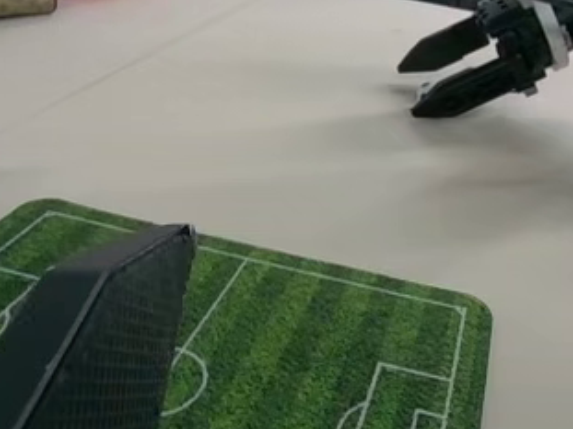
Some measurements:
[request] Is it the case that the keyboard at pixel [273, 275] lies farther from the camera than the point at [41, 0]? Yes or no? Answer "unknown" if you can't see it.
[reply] unknown
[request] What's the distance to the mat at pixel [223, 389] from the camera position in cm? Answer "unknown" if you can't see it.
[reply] 26.6
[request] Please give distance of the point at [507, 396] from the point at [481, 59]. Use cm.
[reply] 40.0
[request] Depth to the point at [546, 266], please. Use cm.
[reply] 34.5
